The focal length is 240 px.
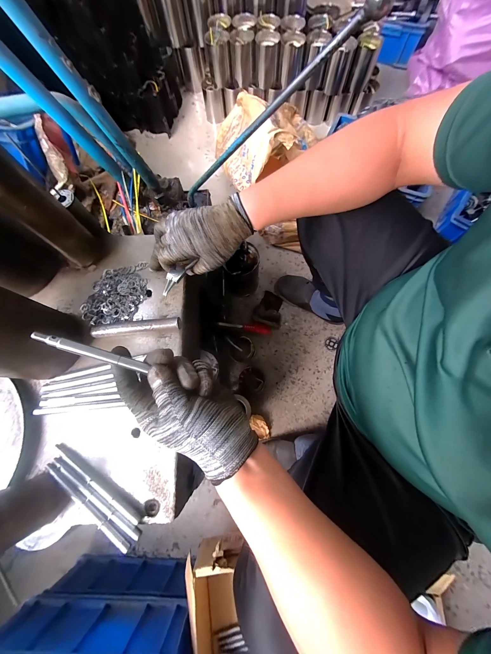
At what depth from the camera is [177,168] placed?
1.096m

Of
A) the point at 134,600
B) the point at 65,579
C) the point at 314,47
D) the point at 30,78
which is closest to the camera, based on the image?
the point at 30,78

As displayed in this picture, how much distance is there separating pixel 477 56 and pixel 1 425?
170.1 cm

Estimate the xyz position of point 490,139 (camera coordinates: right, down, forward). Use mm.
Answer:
(232, -178, 228)

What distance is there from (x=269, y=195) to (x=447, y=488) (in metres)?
0.383

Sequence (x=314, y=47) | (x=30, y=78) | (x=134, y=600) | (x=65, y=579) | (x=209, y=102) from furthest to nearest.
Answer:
(x=209, y=102) > (x=314, y=47) > (x=65, y=579) > (x=134, y=600) > (x=30, y=78)

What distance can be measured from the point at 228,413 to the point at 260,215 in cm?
27.9

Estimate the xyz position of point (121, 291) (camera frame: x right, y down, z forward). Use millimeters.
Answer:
(-208, -59, 405)

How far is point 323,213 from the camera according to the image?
381 mm

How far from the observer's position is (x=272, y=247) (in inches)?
36.45

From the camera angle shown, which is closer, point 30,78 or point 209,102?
point 30,78

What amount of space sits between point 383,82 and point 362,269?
138.3 centimetres

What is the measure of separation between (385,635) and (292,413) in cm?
56.2

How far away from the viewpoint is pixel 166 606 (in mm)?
528

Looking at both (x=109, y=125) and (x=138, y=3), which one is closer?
(x=109, y=125)

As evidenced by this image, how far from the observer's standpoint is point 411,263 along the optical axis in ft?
1.355

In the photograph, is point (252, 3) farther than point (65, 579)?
Yes

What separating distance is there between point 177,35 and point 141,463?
160.0 centimetres

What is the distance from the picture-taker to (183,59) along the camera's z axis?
1.082 meters

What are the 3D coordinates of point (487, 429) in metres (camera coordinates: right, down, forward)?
(0.215, 0.091, 0.213)

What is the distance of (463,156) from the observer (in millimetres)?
251

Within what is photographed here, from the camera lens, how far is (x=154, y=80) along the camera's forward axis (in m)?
1.018

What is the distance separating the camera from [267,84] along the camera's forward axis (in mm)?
1025
